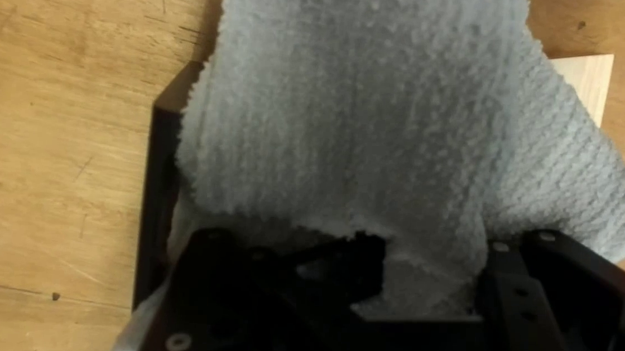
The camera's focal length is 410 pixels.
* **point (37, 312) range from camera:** 26.3 centimetres
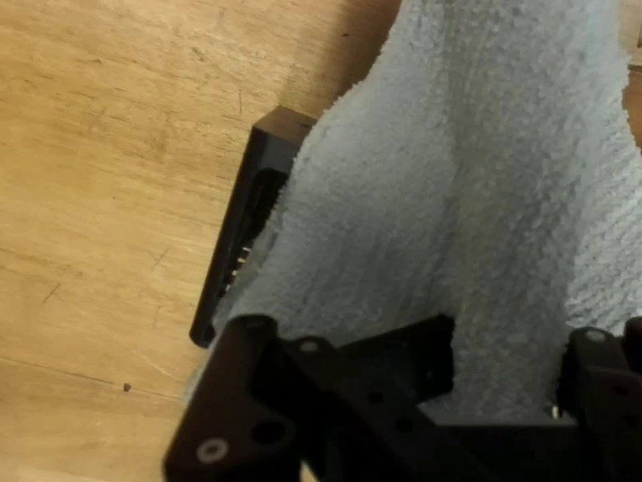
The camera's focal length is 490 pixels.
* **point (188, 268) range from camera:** 30.3 centimetres
